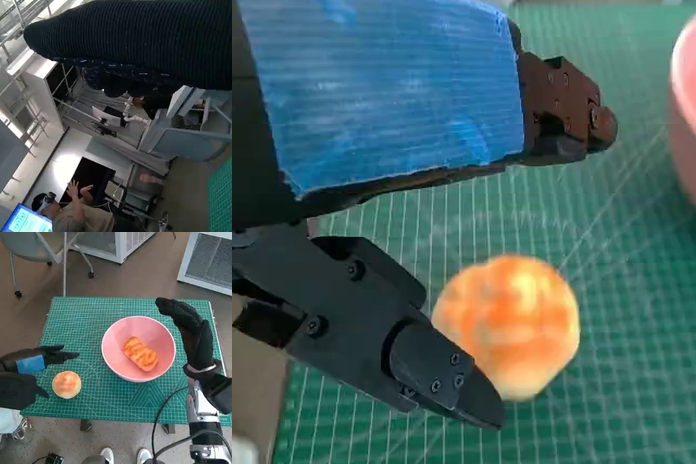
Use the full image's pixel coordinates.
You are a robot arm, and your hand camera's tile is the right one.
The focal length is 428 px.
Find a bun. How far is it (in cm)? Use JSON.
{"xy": [509, 324], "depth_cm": 20.8}
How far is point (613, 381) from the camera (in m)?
0.24
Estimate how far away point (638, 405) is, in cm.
23.5
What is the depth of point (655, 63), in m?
0.39
